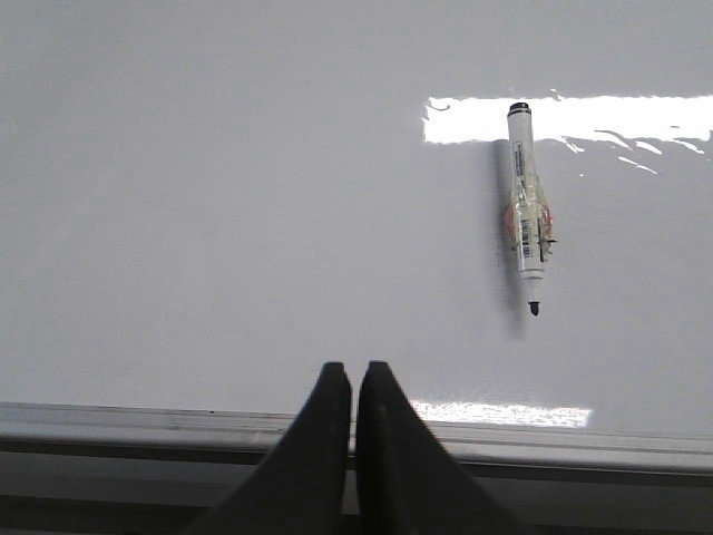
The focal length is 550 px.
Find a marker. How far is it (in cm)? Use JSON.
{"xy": [528, 220], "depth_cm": 33.3}
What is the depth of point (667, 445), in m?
0.314
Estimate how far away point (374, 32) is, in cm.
40.7
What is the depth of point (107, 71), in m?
0.390
